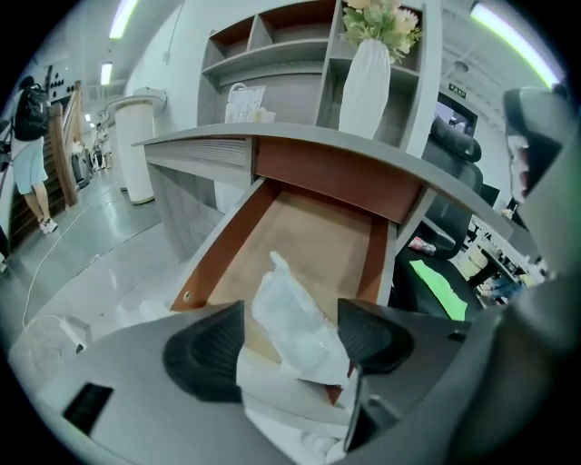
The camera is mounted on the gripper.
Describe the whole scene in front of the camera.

A gripper with black fingers is at a desk with an open wooden drawer, and a crumpled white, translucent item is between the fingers. Shelves and a white vase of flowers stand on the desk, with a black chair to the right. On the left, a person with a backpack stands in a bright room with a shiny floor.

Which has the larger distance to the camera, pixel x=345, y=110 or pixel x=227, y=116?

Pixel x=227, y=116.

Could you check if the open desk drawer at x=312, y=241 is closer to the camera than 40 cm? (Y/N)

Y.

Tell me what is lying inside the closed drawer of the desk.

The drawer is open, not closed.

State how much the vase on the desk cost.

Can't tell its price from the photo.

